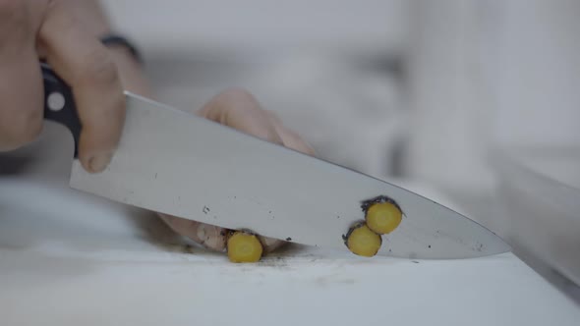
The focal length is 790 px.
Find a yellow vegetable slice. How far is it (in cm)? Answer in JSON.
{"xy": [244, 247], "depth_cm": 36.4}
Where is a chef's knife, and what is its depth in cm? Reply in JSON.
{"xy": [254, 182], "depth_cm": 35.8}
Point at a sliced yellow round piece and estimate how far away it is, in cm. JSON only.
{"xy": [383, 217], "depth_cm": 35.3}
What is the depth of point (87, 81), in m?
0.335
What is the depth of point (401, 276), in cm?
35.7
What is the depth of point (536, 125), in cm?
50.3
